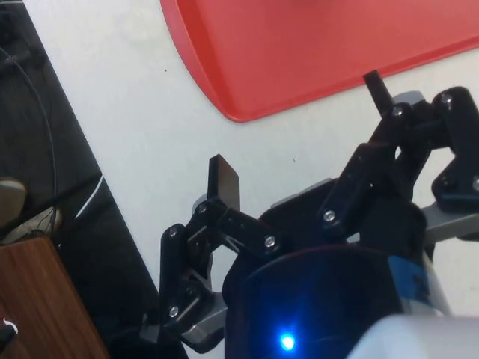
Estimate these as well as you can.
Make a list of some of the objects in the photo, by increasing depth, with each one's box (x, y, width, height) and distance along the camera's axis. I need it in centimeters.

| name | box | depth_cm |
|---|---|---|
| red plastic tray | [160, 0, 319, 122] | 56.4 |
| brown wooden board | [0, 238, 109, 121] | 88.2 |
| beige shoe | [0, 207, 62, 38] | 153.4 |
| beige shoe | [0, 177, 27, 50] | 173.9 |

